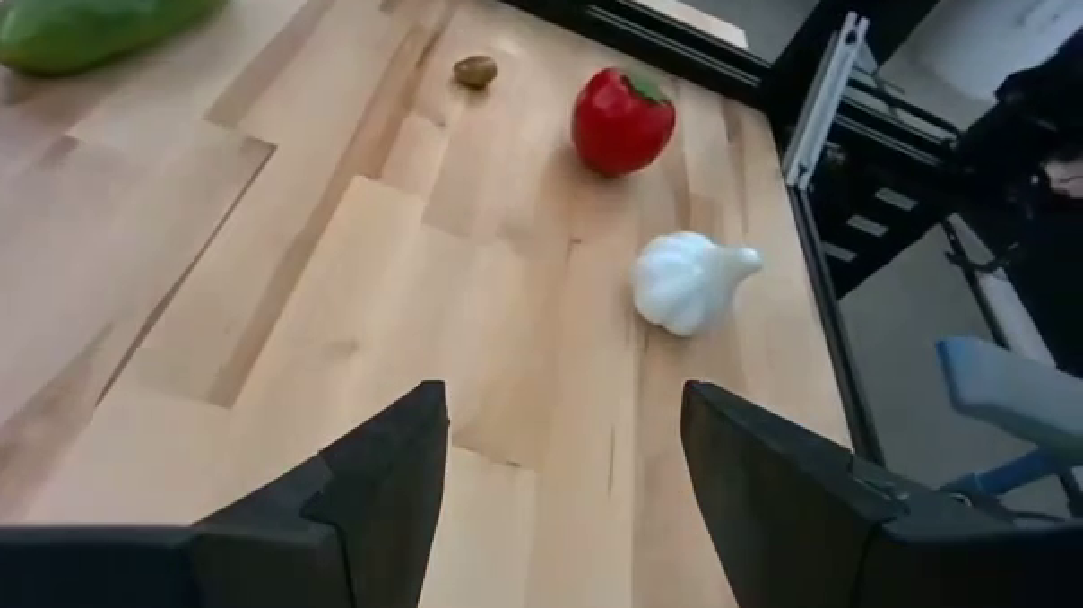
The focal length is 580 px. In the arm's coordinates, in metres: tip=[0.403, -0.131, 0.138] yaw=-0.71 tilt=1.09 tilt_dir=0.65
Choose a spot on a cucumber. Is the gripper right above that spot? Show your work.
Cucumber: at (76, 20)
Spot straight below the gripper: (401, 590)
Error right in the image ~ -0.202 m
Error up in the image ~ 0.239 m
Image right, in the arm's axes = (cos(yaw), sin(yaw)) = (cos(-0.71), sin(-0.71)) = (0.758, -0.652)
Image up, in the arm's axes = (-sin(yaw), cos(yaw)) = (0.652, 0.758)
Move = error right * image right + error up * image up = -0.202 * (0.758, -0.652) + 0.239 * (0.652, 0.758) = (0.003, 0.313) m
Target = tip + move = (0.403, -0.131) + (0.003, 0.313) = (0.406, 0.182) m
Length of the move = sqrt(0.003**2 + 0.313**2) = 0.313 m
Lined up (within 0.02 m)? 0.313 >= 0.02, so no
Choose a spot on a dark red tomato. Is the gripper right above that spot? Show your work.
Dark red tomato: at (623, 110)
Spot straight below the gripper: (401, 590)
Error right in the image ~ 0.094 m
Error up in the image ~ 0.273 m
Image right, in the arm's axes = (cos(yaw), sin(yaw)) = (cos(-0.71), sin(-0.71)) = (0.758, -0.652)
Image up, in the arm's axes = (-sin(yaw), cos(yaw)) = (0.652, 0.758)
Move = error right * image right + error up * image up = 0.094 * (0.758, -0.652) + 0.273 * (0.652, 0.758) = (0.249, 0.146) m
Target = tip + move = (0.403, -0.131) + (0.249, 0.146) = (0.652, 0.015) m
Length of the move = sqrt(0.249**2 + 0.146**2) = 0.289 m
Lined up (within 0.02 m)? 0.289 >= 0.02, so no
